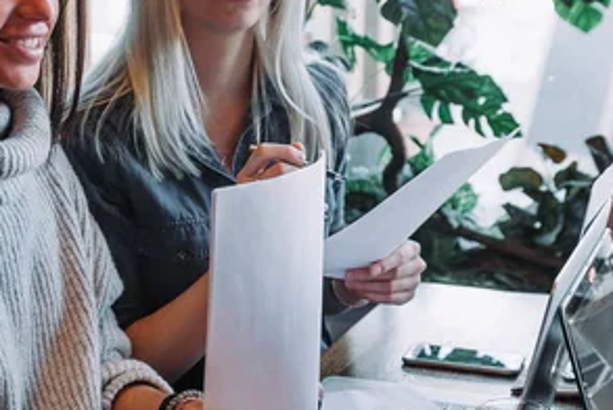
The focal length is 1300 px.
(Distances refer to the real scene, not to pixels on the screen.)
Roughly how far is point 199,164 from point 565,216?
1368 mm

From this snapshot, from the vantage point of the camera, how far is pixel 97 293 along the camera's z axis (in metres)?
1.46

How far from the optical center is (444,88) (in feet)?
9.92

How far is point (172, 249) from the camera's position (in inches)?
72.5

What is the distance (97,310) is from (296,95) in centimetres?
73

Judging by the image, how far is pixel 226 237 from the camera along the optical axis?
0.99 m

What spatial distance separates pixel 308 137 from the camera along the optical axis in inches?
81.9

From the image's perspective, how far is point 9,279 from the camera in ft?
4.27

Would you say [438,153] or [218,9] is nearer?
[218,9]

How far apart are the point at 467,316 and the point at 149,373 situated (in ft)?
1.82

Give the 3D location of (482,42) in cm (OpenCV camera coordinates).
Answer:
(41, -38, 309)

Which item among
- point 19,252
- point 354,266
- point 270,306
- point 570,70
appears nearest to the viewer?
point 270,306

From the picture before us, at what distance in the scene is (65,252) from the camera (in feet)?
4.64

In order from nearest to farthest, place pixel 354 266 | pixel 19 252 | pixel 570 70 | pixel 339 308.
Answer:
1. pixel 19 252
2. pixel 354 266
3. pixel 339 308
4. pixel 570 70

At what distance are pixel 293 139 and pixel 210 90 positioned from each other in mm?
152

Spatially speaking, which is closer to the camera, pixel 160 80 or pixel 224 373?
pixel 224 373

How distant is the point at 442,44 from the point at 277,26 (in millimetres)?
1125

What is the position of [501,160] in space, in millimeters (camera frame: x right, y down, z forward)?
(465, -108, 3144)

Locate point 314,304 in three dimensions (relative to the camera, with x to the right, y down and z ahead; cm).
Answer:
(1, 9, 113)

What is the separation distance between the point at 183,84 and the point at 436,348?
22.4 inches

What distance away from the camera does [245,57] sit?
2043mm

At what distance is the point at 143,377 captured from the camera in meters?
1.43
